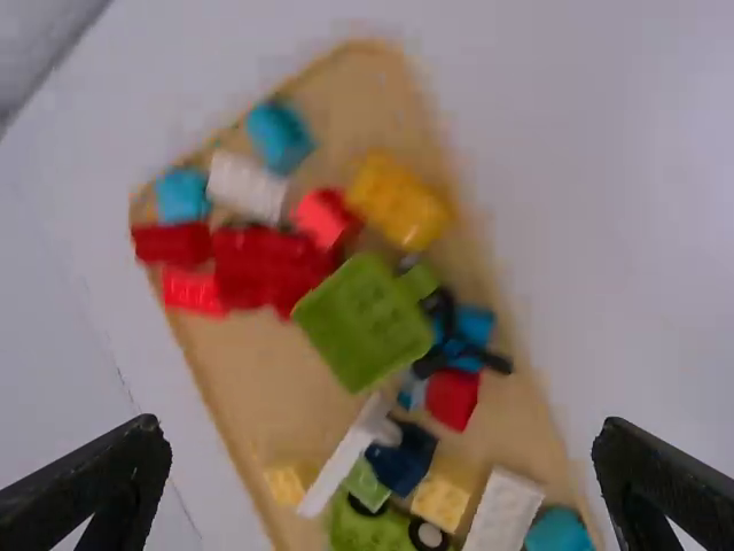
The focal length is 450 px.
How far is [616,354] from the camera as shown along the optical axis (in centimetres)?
24.0

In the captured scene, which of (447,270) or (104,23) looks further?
(104,23)

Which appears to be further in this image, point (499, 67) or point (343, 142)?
point (343, 142)

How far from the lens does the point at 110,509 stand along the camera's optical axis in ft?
0.265

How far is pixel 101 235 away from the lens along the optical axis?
403mm

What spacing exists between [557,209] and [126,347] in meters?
0.402

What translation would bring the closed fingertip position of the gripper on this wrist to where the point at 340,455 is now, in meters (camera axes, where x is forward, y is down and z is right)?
(0.203, 0.082, -0.025)

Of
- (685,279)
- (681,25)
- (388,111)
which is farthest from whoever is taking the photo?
(388,111)

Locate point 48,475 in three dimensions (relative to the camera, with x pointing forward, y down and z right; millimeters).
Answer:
(66, 29, -49)

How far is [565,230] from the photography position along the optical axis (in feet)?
0.770

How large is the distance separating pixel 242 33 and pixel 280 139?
7.8 cm

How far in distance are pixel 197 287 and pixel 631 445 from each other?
321mm

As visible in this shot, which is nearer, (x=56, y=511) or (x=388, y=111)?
(x=56, y=511)

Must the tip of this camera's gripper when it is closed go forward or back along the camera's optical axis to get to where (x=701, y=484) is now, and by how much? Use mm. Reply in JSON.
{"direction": "back", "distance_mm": 30}

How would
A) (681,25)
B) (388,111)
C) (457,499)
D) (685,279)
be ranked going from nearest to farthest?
(681,25) → (685,279) → (388,111) → (457,499)

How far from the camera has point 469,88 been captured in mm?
237

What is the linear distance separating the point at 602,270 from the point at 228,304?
244 mm

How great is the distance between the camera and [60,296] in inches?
18.06

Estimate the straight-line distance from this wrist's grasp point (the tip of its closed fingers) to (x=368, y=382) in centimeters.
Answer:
17.5

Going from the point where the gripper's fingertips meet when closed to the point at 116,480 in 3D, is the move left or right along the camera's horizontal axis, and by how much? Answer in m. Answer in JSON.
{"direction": "left", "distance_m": 0.046}

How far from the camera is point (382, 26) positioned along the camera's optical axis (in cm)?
24.8

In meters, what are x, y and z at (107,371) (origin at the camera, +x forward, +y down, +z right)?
(0.456, 0.094, -0.277)

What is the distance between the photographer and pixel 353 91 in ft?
0.865

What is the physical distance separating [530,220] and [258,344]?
0.721ft

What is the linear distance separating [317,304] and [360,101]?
0.122 meters

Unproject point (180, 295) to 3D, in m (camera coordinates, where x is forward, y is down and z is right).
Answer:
(0.353, 0.012, -0.155)

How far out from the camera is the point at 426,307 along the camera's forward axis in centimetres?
25.8
